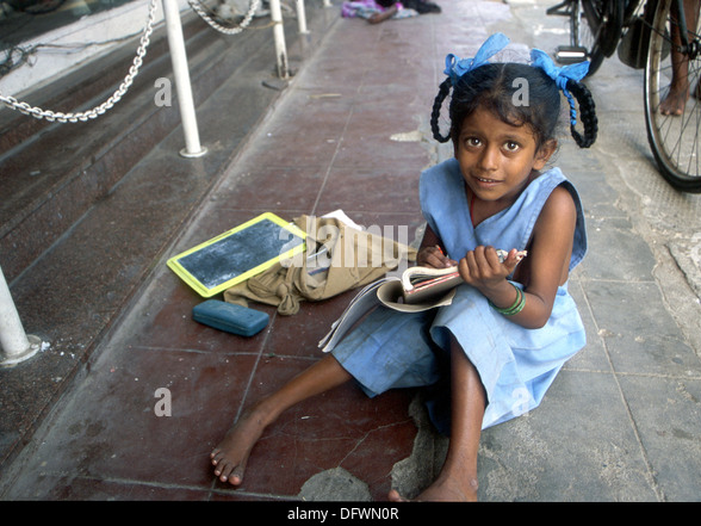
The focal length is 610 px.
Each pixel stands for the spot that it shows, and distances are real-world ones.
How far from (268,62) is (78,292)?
2.98 m

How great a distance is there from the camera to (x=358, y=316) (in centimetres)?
169

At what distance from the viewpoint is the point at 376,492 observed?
1.49 m

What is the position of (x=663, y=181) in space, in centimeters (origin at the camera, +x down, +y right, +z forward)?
(-39, 151, 294)

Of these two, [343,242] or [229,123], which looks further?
[229,123]

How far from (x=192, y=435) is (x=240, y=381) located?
24cm

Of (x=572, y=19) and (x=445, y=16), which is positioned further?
(x=445, y=16)

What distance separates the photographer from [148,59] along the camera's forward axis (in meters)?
3.86

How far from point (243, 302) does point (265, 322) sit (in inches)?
7.2

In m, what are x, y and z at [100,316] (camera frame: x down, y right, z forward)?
(0.18, -0.82, 1.99)

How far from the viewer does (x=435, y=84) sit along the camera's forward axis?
4.32 metres

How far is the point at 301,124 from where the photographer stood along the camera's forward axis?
3.73 meters

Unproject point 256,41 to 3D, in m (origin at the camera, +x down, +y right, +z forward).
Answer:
(-1.82, -0.77, 4.97)

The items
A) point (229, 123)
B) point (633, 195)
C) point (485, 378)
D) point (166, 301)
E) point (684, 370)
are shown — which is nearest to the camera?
point (485, 378)

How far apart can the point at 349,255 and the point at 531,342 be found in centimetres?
91

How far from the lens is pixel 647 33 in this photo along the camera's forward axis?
308 cm

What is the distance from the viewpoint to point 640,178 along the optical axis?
9.80 feet

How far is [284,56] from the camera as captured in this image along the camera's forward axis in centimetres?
423

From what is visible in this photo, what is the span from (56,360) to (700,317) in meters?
2.06

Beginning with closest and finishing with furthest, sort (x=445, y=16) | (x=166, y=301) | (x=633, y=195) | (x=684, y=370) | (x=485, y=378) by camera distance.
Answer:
(x=485, y=378) < (x=684, y=370) < (x=166, y=301) < (x=633, y=195) < (x=445, y=16)

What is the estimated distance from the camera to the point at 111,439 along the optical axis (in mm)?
1651

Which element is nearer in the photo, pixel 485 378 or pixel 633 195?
pixel 485 378

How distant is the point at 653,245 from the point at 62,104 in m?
2.78
